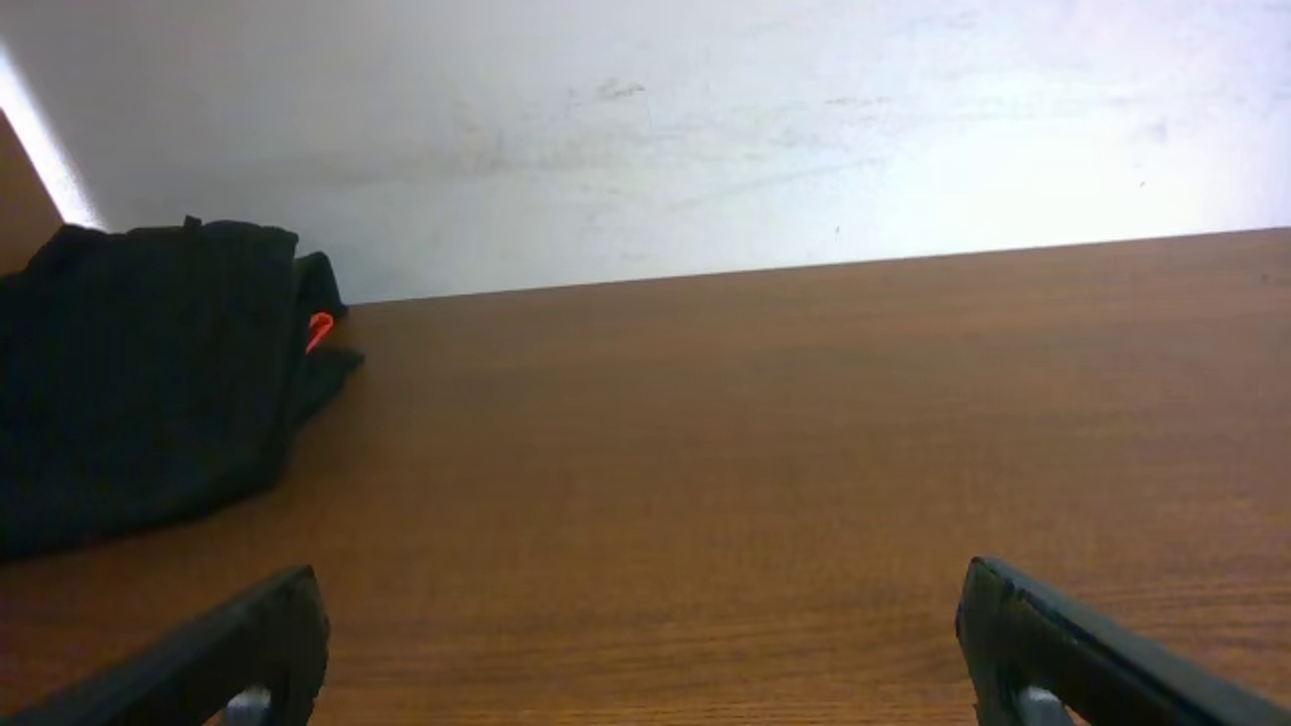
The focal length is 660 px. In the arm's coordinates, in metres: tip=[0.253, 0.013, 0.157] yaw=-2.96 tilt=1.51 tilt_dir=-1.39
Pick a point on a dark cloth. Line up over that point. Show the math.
Dark cloth: at (164, 384)
Where the gripper would land: below the image
Gap right in the image ≈ -0.290 m
Gap up in the image ≈ 0.257 m
Image right, in the arm's axes = (cos(yaw), sin(yaw)) = (cos(-2.96), sin(-2.96)) = (-0.984, -0.181)
Image up, in the arm's axes = (-sin(yaw), cos(yaw)) = (0.181, -0.984)
Move = gap right × image right + gap up × image up = -0.290 × (-0.984, -0.181) + 0.257 × (0.181, -0.984) = (0.332, -0.200) m
Target = tip + move = (0.253, 0.013) + (0.332, -0.200) = (0.585, -0.187) m
Distance to move = √(0.332² + (-0.200)²) = 0.388 m
Lined up to begin with (within 0.02 m)? 0.388 ≥ 0.02, so no
